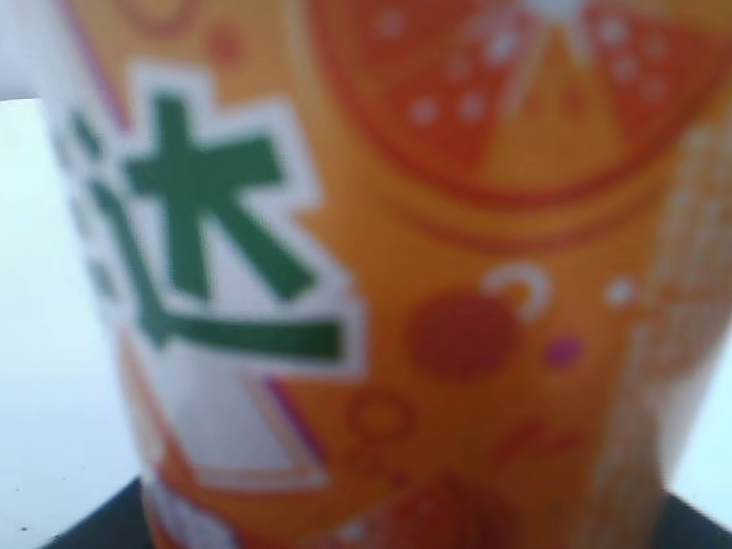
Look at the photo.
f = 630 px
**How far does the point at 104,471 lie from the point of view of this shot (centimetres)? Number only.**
22.5

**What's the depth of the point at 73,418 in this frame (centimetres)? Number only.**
24.9

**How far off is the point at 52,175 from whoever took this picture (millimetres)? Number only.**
459

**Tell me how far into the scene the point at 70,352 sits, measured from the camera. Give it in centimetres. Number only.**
28.4

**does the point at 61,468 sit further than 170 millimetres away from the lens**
yep

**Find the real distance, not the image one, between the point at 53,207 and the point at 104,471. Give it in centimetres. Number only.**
24.5

